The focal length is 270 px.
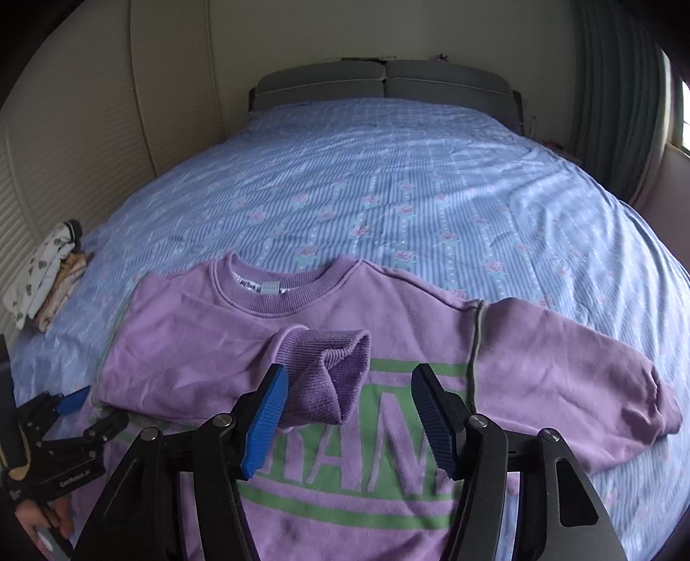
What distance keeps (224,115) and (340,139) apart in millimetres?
1841

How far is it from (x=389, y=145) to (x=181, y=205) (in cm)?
50.6

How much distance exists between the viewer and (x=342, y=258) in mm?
258

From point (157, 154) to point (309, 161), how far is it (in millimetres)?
1449

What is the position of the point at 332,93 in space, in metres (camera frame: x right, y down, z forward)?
(-0.099, -1.263, 1.298)

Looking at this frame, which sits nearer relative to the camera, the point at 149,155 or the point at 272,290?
the point at 272,290

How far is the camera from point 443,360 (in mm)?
185

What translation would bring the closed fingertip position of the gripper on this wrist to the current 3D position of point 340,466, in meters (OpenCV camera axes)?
(-0.006, 0.071, 0.016)

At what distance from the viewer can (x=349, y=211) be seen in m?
0.334

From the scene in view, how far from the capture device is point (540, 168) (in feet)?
1.798

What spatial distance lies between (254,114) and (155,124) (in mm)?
685

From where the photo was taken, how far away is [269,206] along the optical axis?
0.366 m

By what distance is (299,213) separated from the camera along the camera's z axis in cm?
34.3

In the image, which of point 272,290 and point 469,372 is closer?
point 469,372

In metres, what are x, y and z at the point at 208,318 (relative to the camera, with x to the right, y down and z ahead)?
(-0.135, 0.021, 0.231)

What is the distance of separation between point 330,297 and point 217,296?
0.389ft

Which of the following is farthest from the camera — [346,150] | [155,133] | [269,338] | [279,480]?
[155,133]

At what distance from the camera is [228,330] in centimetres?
22.1

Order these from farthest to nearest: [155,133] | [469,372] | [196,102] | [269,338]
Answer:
[196,102] → [155,133] → [269,338] → [469,372]

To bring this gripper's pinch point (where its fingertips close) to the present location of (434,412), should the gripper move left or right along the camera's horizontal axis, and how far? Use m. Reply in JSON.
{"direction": "right", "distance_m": 0.028}

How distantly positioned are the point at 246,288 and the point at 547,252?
1.185 ft

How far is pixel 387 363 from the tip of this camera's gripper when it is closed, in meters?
0.068

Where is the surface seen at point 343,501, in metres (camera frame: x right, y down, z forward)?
(-0.003, 0.125, 0.128)

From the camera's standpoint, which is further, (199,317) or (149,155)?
(149,155)

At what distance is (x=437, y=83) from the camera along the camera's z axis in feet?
3.880

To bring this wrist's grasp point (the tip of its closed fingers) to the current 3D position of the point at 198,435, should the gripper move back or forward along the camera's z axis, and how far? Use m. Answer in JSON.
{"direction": "back", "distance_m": 0.067}

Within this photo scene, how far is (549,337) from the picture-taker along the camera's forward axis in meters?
0.173
